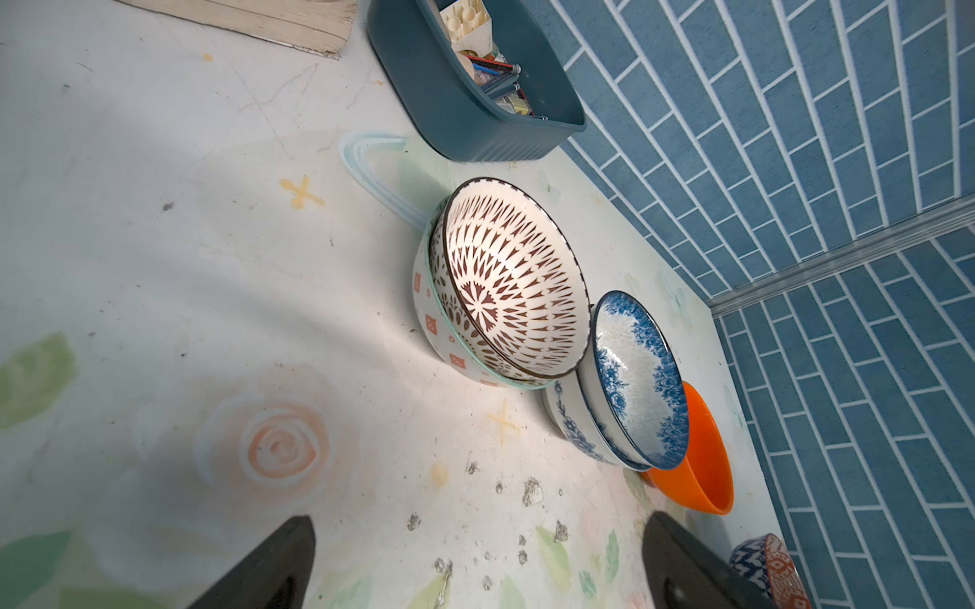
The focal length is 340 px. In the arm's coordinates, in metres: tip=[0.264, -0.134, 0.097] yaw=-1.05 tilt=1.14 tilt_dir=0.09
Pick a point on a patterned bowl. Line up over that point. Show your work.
Patterned bowl: at (509, 282)
Going straight down, the gripper lands at: (345, 521)
Gap right in the image ≈ 0.082 m
Gap up in the image ≈ 0.143 m
Image right, in the arm's axes = (cos(yaw), sin(yaw)) = (cos(-1.05), sin(-1.05)) = (0.498, -0.867)
Image up, in the arm's axes = (-sin(yaw), cos(yaw)) = (0.867, 0.498)
Move = gap right × image right + gap up × image up = 0.082 × (0.498, -0.867) + 0.143 × (0.867, 0.498) = (0.165, 0.000) m
Target = tip + move = (0.264, -0.134) + (0.165, 0.000) = (0.429, -0.134) m
Length of the move = √(0.165² + 0.000²) = 0.165 m
Already lined up (within 0.02 m)? 0.165 ≥ 0.02, so no
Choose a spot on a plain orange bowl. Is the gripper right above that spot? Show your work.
Plain orange bowl: at (692, 480)
Going straight down, the gripper lands at: (345, 521)
Gap right in the image ≈ 0.242 m
Gap up in the image ≈ 0.025 m
Image right, in the arm's axes = (cos(yaw), sin(yaw)) = (cos(-1.05), sin(-1.05)) = (0.498, -0.867)
Image up, in the arm's axes = (-sin(yaw), cos(yaw)) = (0.867, 0.498)
Move = gap right × image right + gap up × image up = 0.242 × (0.498, -0.867) + 0.025 × (0.867, 0.498) = (0.142, -0.197) m
Target = tip + move = (0.264, -0.134) + (0.142, -0.197) = (0.406, -0.331) m
Length of the move = √(0.142² + (-0.197)²) = 0.243 m
Lined up (within 0.02 m)? 0.243 ≥ 0.02, so no
